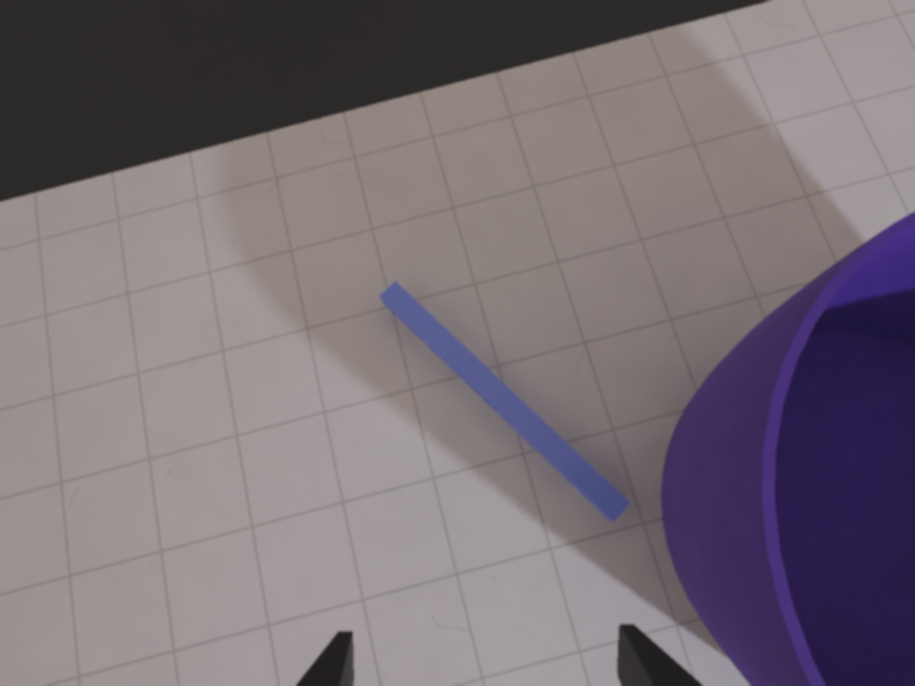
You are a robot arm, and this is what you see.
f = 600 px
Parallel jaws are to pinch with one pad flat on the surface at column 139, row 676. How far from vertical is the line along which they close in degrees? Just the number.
0
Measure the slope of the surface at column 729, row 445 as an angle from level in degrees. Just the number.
88
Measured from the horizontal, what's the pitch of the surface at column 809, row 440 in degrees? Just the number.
0
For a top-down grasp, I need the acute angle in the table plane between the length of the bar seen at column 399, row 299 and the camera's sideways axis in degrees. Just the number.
45
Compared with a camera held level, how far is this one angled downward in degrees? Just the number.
76
